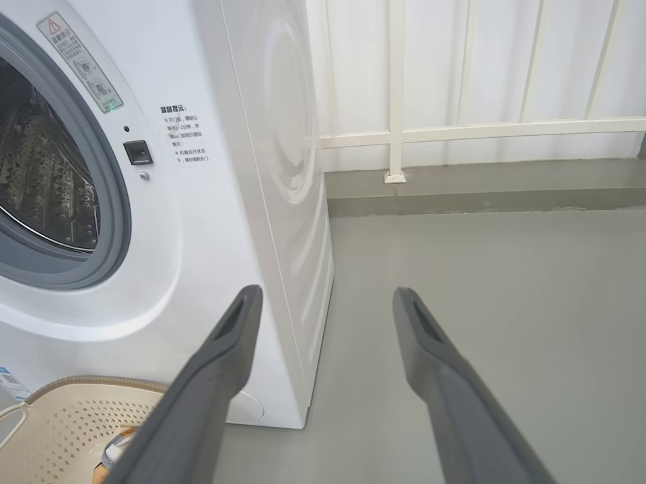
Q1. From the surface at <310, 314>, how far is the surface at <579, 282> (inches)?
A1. Straight line: 22.7 inches.

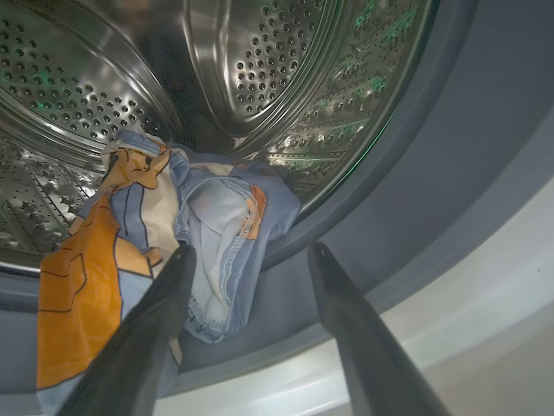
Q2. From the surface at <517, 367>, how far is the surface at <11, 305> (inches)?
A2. Straight line: 11.1 inches.

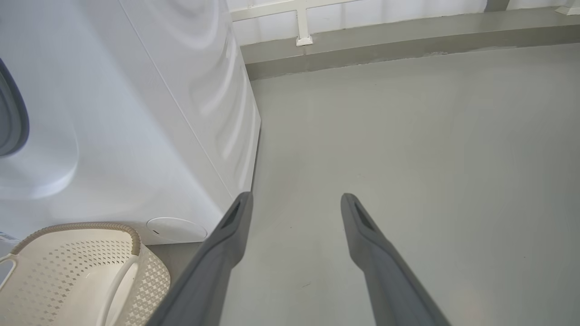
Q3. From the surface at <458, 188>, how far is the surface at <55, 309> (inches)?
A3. Straight line: 32.5 inches.

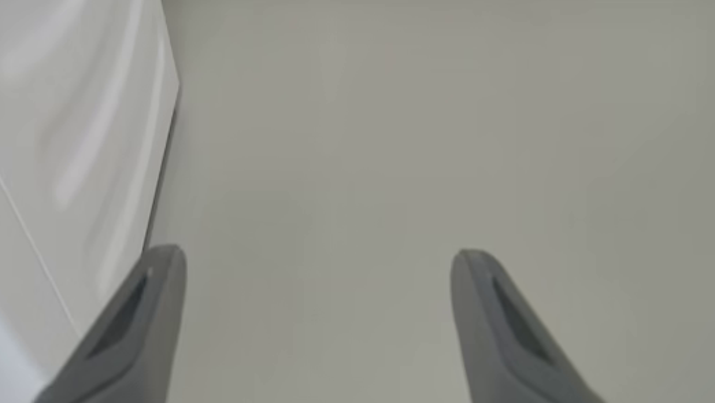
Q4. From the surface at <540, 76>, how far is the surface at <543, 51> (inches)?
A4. Straight line: 1.8 inches.

